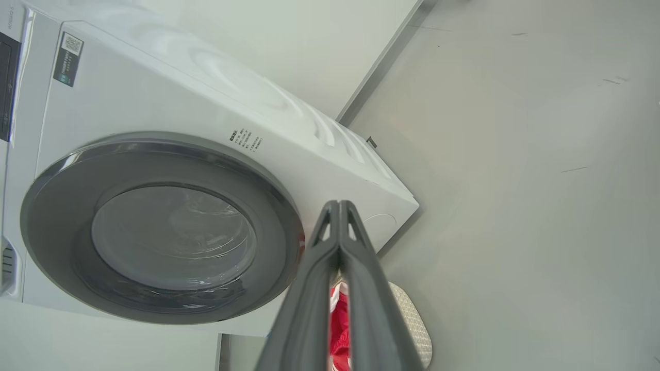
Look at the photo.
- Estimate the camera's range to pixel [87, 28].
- 24.2 centimeters
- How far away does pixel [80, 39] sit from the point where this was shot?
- 23.1 centimeters
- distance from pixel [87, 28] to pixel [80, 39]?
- 2.2 centimeters
